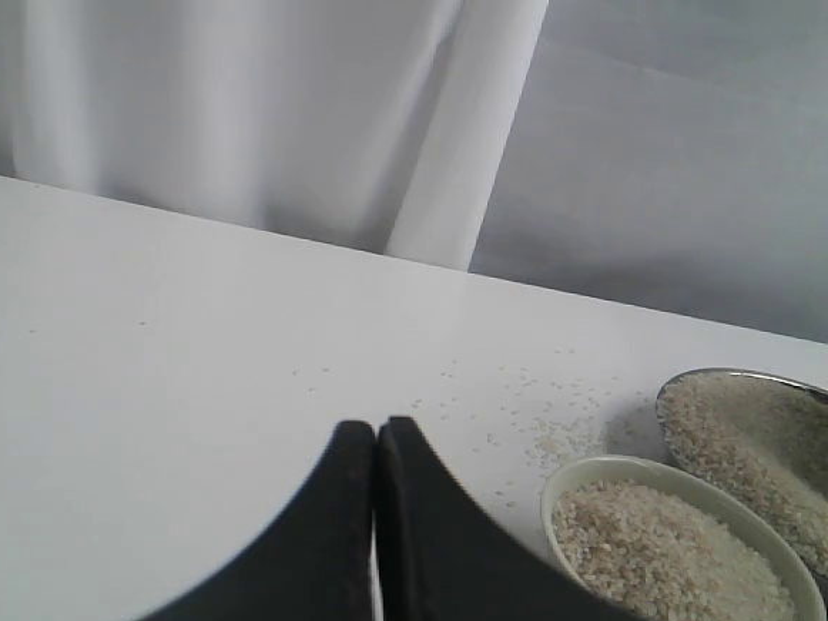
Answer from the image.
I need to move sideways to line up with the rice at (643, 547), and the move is 13 centimetres right.
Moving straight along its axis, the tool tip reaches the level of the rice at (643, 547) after 18 centimetres.
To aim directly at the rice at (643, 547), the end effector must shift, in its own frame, down.
